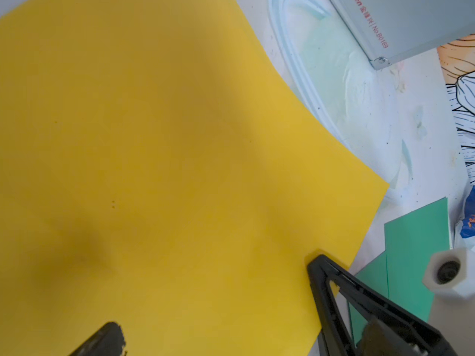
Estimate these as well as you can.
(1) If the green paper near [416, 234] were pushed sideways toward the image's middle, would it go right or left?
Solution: Left.
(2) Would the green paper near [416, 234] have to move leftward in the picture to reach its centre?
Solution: Yes.
